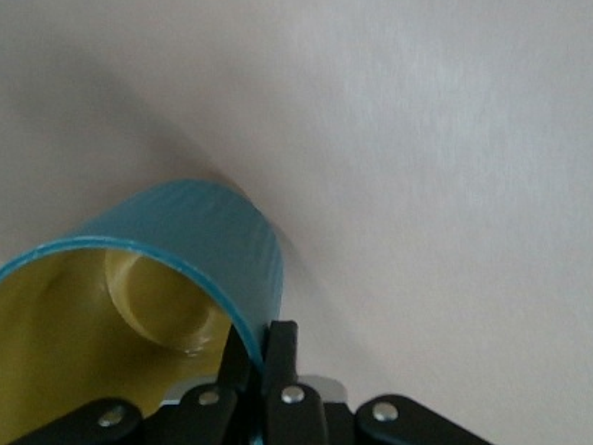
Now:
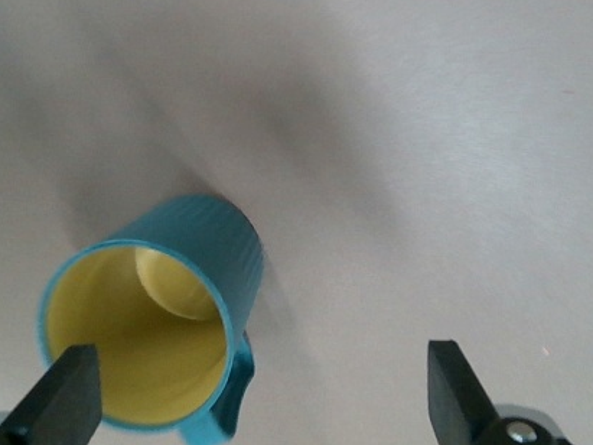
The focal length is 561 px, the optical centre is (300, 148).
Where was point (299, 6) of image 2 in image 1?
[368, 87]
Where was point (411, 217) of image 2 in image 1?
[541, 301]
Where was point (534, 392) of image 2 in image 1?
out of view
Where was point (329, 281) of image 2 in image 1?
[459, 393]
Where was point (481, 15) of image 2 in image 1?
[582, 56]
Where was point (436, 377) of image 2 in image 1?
on the gripper
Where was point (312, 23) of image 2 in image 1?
[387, 104]
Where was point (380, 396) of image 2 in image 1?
out of view
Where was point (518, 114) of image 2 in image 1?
out of view
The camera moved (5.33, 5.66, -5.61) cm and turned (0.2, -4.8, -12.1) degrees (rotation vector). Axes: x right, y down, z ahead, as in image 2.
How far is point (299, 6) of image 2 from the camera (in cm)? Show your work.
Same point in image 1: (368, 87)
Lens distortion: small
Corrected for the turn = (368, 87) rotated by (-0.2, 4.8, 12.1) degrees = (427, 109)
Shift in x = 427 - 299 = 128 px
Pixels from centre = 427 - 300 = 127 px
Depth = (focal length * move right - pixels from centre * move ahead) / shift = (561 * 5.33 - 127 * (-5.61)) / 128 = (2990.13 - (-712.47)) / 128 = 3702.6 / 128 = 28.9 cm
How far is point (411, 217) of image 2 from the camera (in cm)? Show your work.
Same point in image 1: (541, 301)
Lens distortion: small
Corrected for the turn = (541, 301) rotated by (-0.2, 4.8, 12.1) degrees = (559, 363)
Shift in x = 559 - 411 = 148 px
Pixels from centre = 559 - 300 = 259 px
Depth = (focal length * move right - pixels from centre * move ahead) / shift = (561 * 5.33 - 259 * (-5.61)) / 148 = (2990.13 - (-1452.99)) / 148 = 4443.12 / 148 = 30.0 cm
